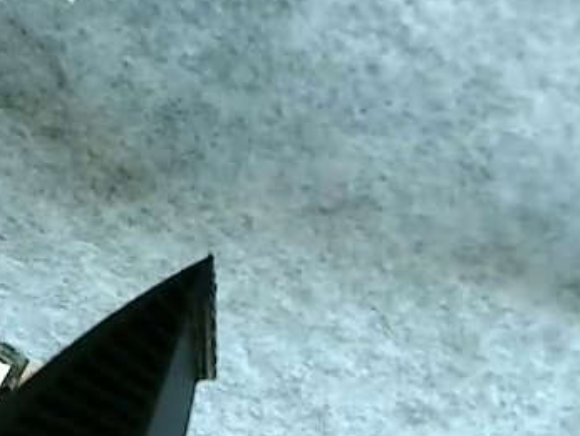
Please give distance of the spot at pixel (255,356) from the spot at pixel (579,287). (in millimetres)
77 millimetres.
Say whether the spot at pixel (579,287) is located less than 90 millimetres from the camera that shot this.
No.
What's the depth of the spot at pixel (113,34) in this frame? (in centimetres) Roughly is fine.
10 centimetres.
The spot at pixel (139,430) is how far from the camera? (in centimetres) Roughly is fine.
9 centimetres.
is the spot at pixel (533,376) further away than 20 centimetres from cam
No.
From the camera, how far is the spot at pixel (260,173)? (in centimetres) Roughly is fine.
12 centimetres.
